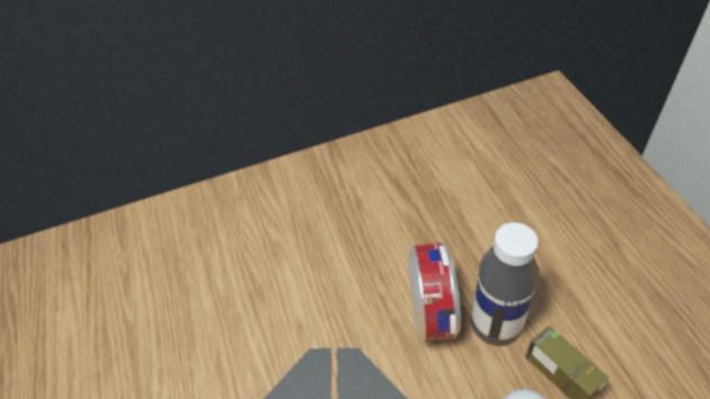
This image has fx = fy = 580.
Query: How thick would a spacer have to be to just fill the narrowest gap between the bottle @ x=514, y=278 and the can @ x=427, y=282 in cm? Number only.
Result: 2
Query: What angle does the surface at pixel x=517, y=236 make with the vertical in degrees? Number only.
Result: 90
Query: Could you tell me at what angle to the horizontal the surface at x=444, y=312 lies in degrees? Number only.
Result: 56
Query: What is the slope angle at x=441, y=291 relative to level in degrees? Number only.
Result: 30
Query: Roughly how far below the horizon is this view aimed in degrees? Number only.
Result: 51
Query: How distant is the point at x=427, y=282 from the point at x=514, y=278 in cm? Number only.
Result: 7
